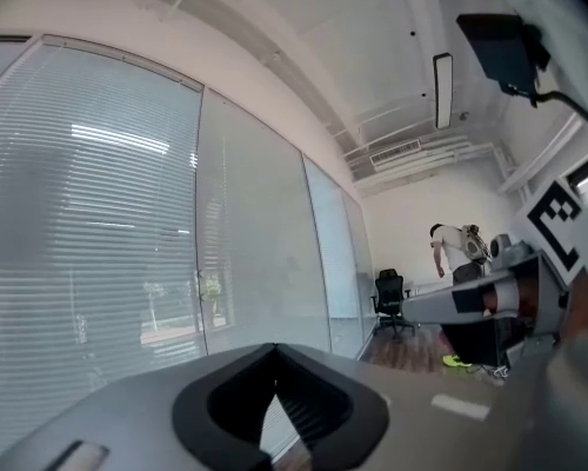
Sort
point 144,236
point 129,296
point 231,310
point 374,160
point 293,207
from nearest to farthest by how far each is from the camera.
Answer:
1. point 129,296
2. point 144,236
3. point 231,310
4. point 293,207
5. point 374,160

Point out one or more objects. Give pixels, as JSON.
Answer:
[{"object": "blinds", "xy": [67, 266]}]

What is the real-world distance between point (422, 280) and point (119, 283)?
3.240m

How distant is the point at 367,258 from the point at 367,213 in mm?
895

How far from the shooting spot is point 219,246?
2.151ft

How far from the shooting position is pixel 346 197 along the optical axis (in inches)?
90.60

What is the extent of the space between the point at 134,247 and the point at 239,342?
0.510 meters

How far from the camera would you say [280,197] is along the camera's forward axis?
108.5cm

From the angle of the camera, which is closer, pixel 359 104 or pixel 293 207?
pixel 293 207

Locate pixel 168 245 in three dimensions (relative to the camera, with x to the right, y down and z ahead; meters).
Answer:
(-0.410, 0.023, 0.502)

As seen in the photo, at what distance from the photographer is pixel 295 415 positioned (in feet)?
0.221

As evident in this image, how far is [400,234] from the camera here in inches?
106.75

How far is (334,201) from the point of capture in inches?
73.58

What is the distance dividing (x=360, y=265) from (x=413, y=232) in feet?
4.086

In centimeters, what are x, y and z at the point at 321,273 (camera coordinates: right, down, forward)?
(20.5, 27.7, 127.3)

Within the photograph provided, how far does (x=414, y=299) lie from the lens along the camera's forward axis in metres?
0.135

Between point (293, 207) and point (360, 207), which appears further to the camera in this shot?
point (360, 207)

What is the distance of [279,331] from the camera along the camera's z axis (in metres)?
0.788
